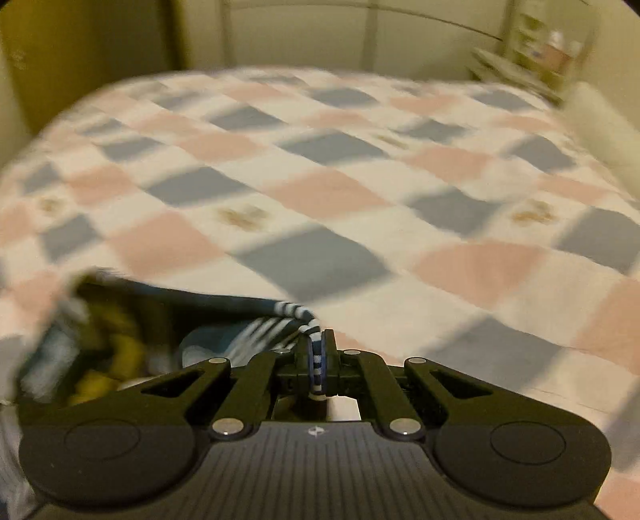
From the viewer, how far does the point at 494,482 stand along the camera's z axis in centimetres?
3.6

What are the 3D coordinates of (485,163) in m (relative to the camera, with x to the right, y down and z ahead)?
(0.245, -0.159, 0.370)

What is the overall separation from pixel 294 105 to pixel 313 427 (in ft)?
1.58

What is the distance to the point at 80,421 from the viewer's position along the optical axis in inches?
1.81

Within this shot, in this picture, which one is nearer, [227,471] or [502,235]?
[227,471]

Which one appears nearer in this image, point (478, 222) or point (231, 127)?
point (478, 222)

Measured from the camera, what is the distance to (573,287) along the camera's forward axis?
0.833ft

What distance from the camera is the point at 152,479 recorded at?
37 mm

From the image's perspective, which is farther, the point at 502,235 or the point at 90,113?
the point at 90,113

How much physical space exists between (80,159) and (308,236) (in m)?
0.49

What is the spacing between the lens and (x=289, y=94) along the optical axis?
446 millimetres

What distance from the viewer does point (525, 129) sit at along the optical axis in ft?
1.24

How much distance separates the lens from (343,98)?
435 millimetres

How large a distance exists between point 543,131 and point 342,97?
340 mm

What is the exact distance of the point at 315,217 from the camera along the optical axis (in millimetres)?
324

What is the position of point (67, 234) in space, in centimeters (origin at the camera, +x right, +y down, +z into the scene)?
(-31.2, -4.6, 27.5)

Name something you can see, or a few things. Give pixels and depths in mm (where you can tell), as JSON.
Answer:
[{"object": "bed cover", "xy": [340, 192], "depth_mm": 345}, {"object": "headboard rail", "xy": [371, 36]}]

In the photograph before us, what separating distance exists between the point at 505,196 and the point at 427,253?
163 millimetres
